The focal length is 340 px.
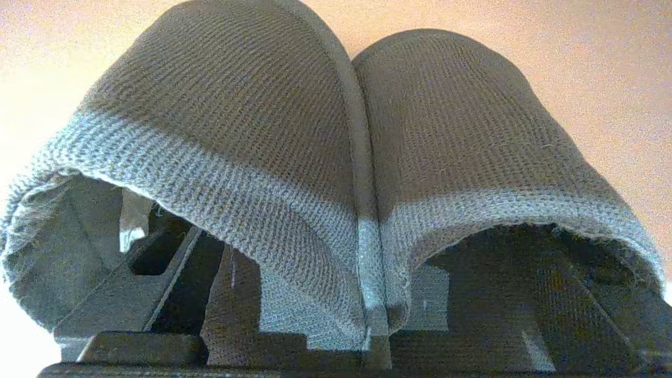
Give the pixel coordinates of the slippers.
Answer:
[336, 157]

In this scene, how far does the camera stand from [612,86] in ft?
0.633
